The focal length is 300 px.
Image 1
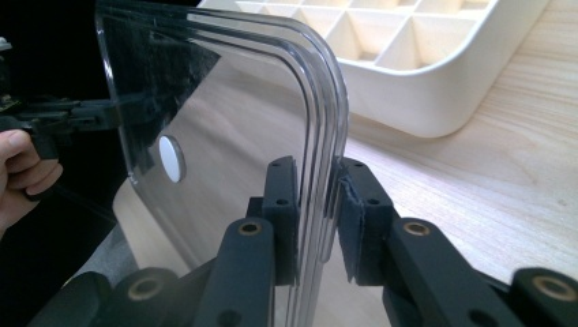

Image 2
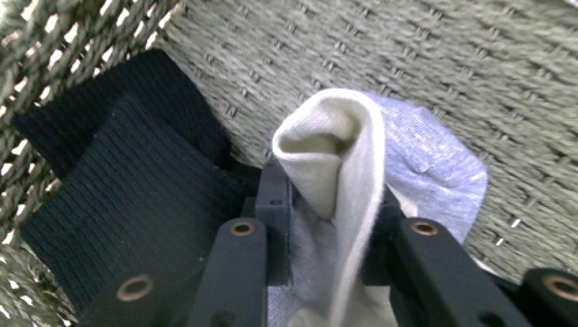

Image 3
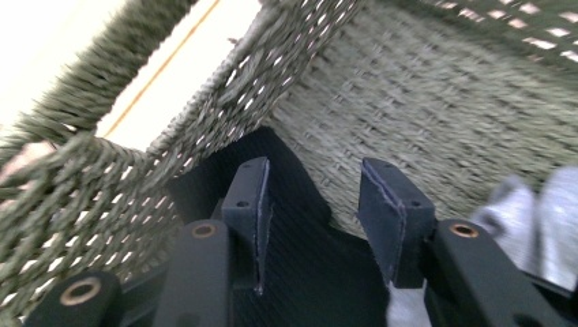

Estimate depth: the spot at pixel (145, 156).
5 inches
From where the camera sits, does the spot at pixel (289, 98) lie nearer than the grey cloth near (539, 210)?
no
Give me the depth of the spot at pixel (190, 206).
6 inches
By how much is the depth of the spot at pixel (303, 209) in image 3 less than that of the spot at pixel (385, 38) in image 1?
3 inches
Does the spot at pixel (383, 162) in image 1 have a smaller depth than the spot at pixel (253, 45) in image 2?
no
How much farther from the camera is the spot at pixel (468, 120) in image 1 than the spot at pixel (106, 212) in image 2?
3 inches
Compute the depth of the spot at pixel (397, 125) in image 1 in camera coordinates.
8 inches
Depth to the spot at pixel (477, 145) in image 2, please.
5 inches
